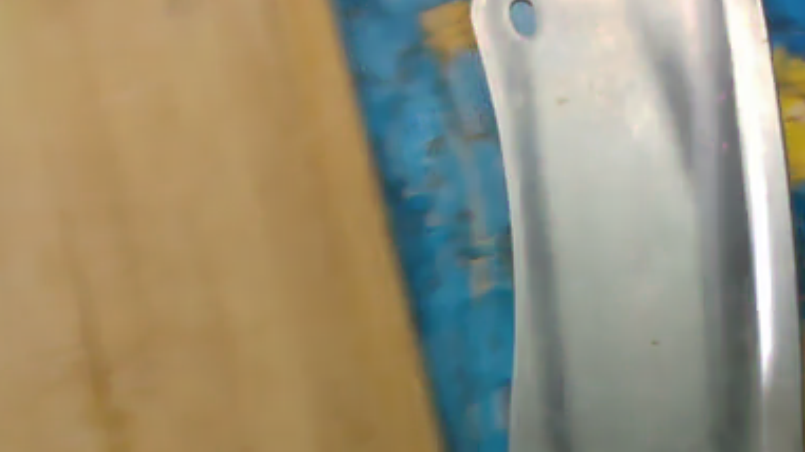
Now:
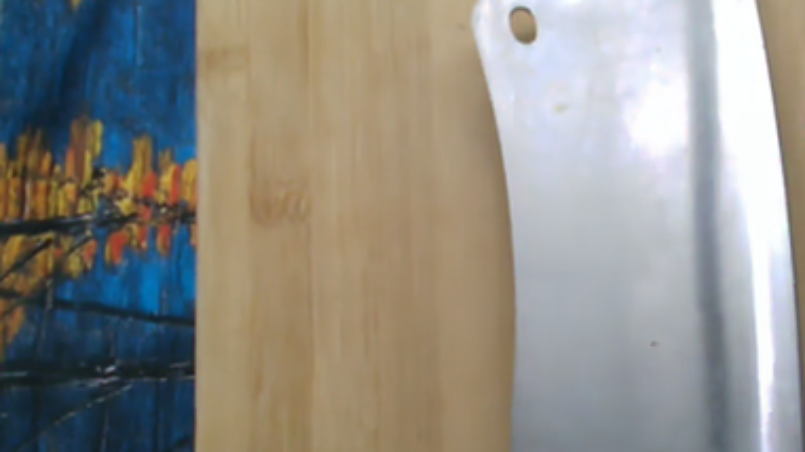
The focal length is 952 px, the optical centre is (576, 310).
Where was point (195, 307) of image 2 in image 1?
out of view
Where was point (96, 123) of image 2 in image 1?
out of view
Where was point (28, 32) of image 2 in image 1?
out of view
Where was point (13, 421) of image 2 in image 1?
out of view
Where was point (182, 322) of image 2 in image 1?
out of view
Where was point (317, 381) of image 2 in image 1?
out of view
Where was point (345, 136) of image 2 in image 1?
out of view
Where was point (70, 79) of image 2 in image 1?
out of view
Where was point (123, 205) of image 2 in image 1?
out of view
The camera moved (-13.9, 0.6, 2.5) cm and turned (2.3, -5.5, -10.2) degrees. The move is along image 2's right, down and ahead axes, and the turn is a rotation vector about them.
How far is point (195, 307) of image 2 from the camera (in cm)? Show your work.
Same point in image 1: out of view, so can't triangulate
Depth ≈ 31.2 cm
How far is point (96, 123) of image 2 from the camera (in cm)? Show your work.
Same point in image 1: out of view, so can't triangulate
Depth ≈ 32.2 cm
